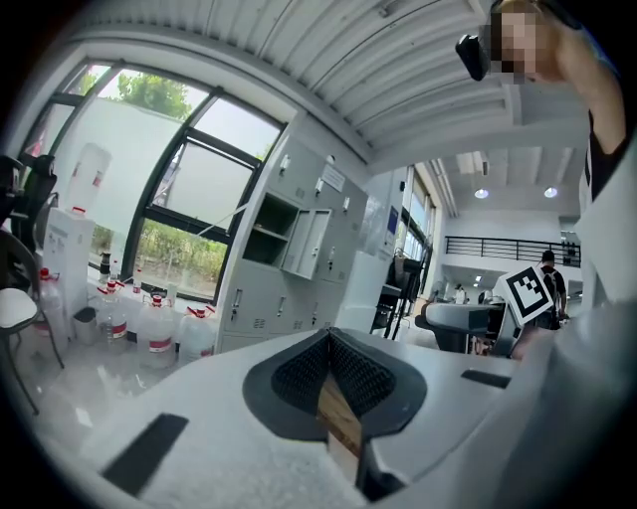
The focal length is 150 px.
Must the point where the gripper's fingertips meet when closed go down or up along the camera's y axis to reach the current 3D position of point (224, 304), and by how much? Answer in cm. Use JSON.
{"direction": "down", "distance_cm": 23.0}

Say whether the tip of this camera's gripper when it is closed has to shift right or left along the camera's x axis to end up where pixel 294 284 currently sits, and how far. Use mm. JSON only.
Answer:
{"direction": "left", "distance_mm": 196}

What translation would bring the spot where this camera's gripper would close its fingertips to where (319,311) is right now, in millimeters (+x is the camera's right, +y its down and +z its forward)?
(-25, 399, 1028)

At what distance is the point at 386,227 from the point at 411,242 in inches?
78.21

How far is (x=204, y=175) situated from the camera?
3.760 ft

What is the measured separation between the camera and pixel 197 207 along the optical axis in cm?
115.5

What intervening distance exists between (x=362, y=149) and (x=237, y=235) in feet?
6.206

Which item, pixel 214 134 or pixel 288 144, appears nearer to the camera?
pixel 288 144

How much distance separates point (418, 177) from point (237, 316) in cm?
560.4

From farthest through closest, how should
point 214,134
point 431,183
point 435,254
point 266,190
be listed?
point 435,254
point 431,183
point 214,134
point 266,190

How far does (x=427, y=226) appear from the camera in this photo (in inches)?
183.37

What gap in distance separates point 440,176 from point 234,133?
224.70 inches

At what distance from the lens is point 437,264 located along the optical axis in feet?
15.720

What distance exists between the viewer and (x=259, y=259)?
1214 millimetres

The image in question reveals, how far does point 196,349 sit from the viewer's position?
740 millimetres

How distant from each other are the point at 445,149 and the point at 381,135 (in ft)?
2.715

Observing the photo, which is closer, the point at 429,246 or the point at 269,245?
the point at 269,245

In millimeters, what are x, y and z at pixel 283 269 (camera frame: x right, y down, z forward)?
(-244, 98, 921)

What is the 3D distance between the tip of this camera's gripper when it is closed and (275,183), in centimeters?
93.5

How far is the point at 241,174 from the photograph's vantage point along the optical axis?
4.450ft

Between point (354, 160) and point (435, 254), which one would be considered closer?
point (354, 160)

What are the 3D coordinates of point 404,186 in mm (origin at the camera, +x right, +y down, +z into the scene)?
(1625, -1345, 2603)

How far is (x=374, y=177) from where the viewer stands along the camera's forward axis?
2.101 meters

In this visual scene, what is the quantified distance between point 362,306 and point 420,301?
394.5cm

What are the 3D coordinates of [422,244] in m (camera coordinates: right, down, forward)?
(3.240, -0.333, 4.332)

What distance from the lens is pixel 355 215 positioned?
1288 mm

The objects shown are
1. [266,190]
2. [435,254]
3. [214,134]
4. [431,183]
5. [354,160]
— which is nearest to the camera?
[266,190]
